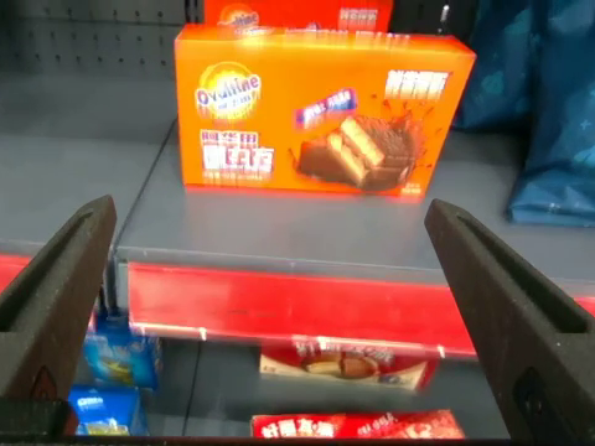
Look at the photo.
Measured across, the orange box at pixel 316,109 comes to 10.8 centimeters.
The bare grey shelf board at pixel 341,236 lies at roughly 26.9 centimeters from the camera.
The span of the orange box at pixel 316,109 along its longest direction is 18.2 centimeters.
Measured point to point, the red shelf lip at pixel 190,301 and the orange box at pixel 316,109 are 14.8 centimeters apart.
